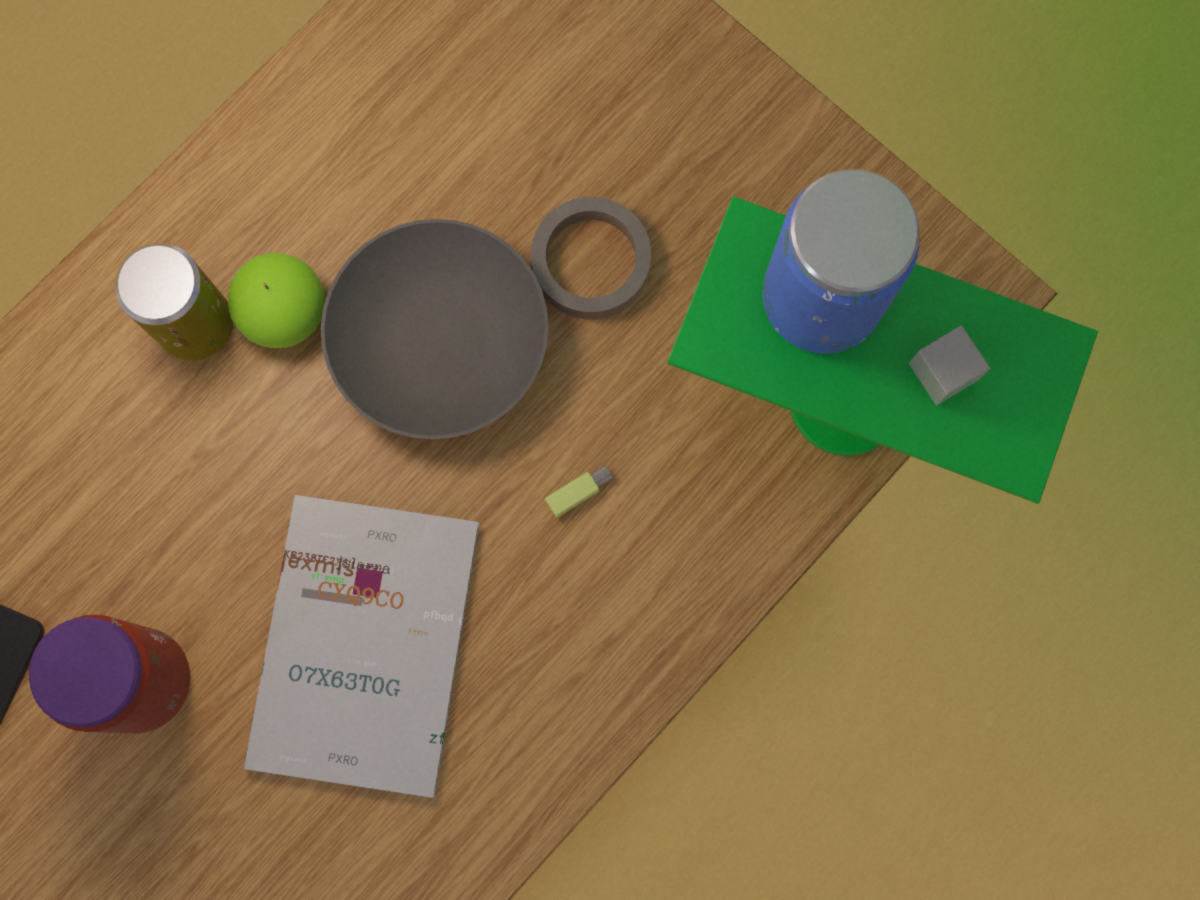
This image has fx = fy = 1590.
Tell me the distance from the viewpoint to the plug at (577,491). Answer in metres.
1.30 meters

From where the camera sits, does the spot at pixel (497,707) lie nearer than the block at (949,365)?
Nope

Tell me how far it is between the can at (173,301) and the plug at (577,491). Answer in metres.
0.35 meters

